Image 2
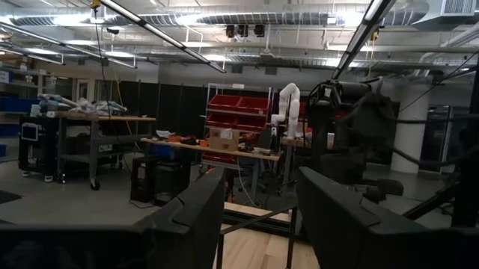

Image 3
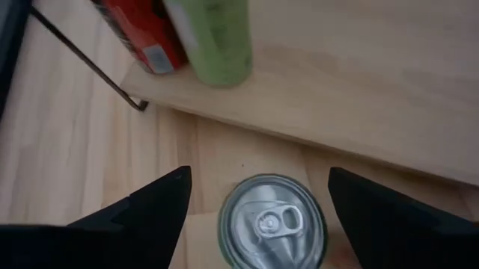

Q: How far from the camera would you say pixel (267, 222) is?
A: 0.13 metres.
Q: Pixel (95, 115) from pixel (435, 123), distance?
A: 0.38 metres.
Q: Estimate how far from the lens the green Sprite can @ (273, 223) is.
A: 0.13 metres.
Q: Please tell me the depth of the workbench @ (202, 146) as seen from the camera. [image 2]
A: 3.04 metres.
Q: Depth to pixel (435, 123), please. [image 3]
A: 0.21 metres.
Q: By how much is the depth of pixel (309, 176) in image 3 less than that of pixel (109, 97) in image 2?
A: 4.65 metres.
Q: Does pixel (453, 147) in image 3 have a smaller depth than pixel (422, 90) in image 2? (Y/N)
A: Y.
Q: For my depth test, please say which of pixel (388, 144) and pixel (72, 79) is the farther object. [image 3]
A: Pixel (72, 79).
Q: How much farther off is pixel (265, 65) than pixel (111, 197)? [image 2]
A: 1.92 metres.
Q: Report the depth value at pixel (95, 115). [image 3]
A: 0.32 metres.
